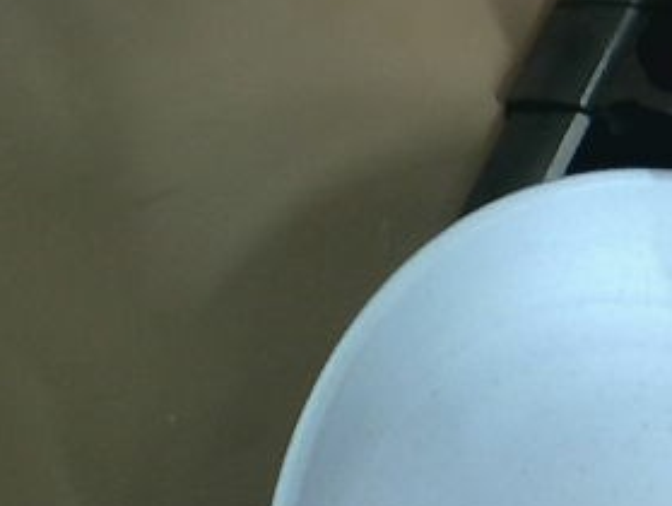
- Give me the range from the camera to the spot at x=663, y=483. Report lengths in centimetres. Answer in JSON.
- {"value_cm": 21.8}
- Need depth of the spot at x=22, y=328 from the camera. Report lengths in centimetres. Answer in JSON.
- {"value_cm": 20.2}
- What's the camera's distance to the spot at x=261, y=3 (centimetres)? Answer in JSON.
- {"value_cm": 21.8}
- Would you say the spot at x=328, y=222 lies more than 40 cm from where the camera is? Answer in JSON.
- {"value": false}
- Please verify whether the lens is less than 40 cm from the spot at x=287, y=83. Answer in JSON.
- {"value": true}
